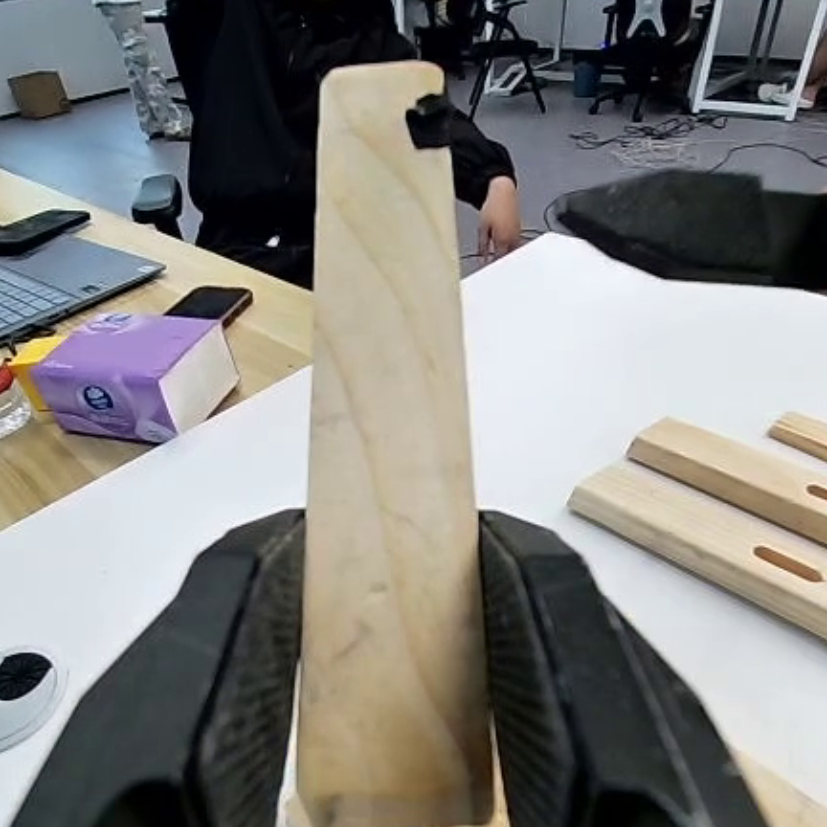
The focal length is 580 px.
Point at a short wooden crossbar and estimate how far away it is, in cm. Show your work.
Location: (389, 406)
Edges: (309, 446), (469, 446)
Size in the image = 469 − 309 = 160 px
Real size ≈ 2.6 cm
Depth = focal length × real size ÷ size in the image = 580 × 2.6 ÷ 160 = 9.4 cm
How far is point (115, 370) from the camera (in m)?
0.44
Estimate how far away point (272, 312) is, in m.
0.62
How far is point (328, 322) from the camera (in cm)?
10.2
